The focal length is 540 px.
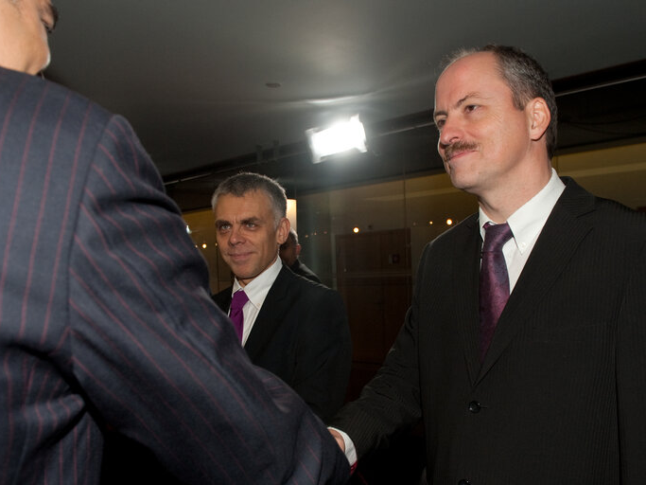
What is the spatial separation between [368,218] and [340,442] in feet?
17.8

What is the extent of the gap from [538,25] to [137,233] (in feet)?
12.0

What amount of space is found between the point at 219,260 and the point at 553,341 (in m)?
8.11

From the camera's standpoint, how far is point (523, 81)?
1.60 metres

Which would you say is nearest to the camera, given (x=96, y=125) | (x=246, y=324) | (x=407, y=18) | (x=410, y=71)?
(x=96, y=125)

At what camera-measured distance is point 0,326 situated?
574mm

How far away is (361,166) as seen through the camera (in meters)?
6.82

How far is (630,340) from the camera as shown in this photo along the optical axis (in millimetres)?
1215

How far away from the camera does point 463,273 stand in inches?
61.1

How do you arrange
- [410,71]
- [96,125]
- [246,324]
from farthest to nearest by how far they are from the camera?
[410,71] → [246,324] → [96,125]

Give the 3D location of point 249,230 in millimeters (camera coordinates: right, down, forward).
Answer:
(-322, -52, 2353)

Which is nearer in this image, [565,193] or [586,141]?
[565,193]

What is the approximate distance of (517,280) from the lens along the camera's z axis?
1370mm

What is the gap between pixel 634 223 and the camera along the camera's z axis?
1315mm

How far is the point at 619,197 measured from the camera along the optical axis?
4.66 metres

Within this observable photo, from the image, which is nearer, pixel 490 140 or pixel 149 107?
pixel 490 140

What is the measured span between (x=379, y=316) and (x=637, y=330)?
17.5 ft

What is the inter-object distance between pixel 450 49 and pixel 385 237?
299 centimetres

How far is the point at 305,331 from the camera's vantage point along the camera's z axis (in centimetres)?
207

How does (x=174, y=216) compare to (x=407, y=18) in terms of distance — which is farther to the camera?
(x=407, y=18)

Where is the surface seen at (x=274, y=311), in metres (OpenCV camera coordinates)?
(-0.19, 0.27, 2.15)

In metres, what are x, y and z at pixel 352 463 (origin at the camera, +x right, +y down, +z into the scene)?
(0.08, 0.62, 1.50)

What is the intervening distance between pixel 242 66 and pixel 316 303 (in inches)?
107
